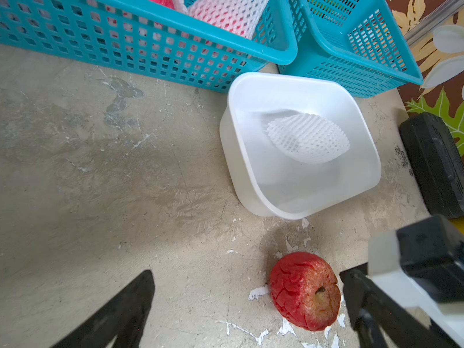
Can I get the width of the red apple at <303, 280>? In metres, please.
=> It's about 0.066 metres across.
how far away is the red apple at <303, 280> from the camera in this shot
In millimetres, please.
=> Approximately 183 millimetres.
